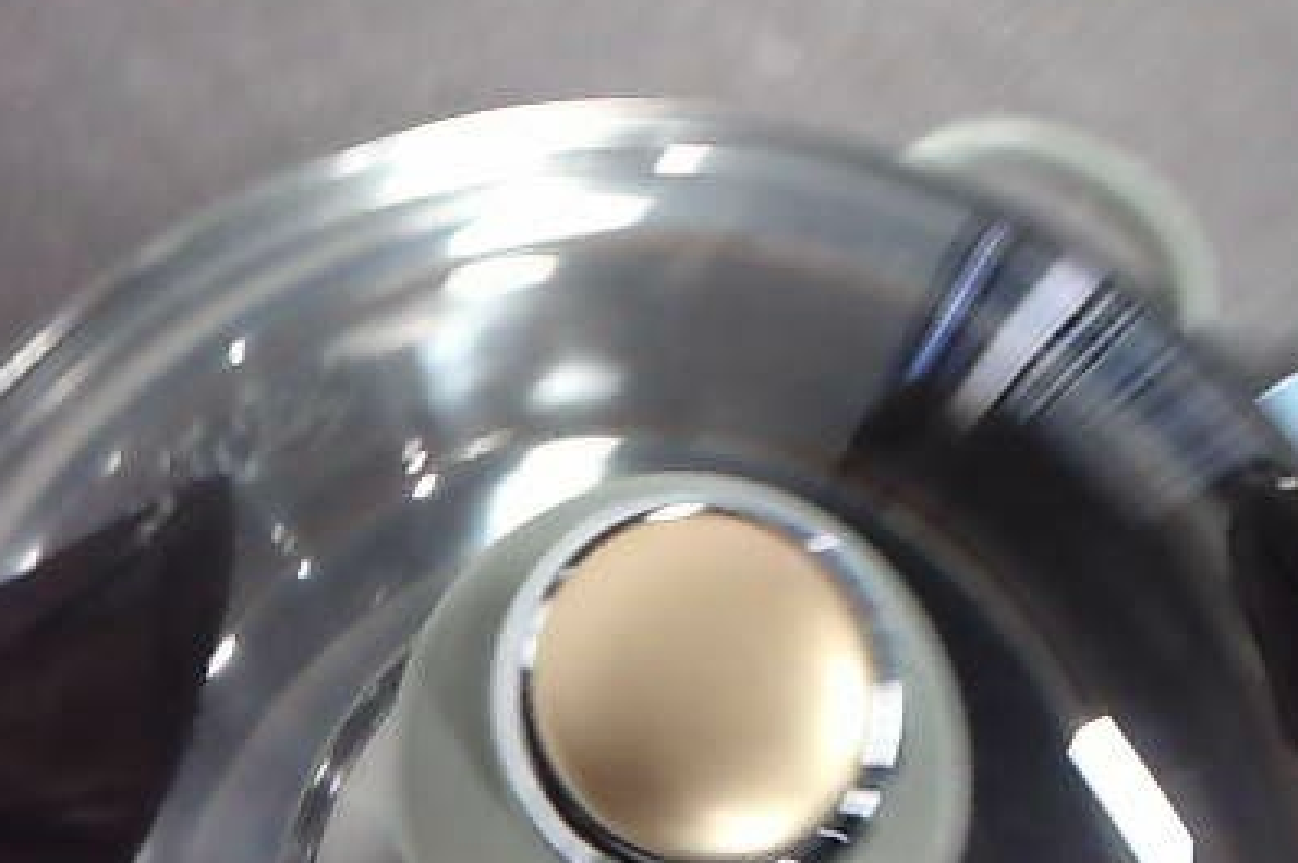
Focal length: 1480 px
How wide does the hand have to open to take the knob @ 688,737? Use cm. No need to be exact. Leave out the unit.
4
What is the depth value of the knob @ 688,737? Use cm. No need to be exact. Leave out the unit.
17
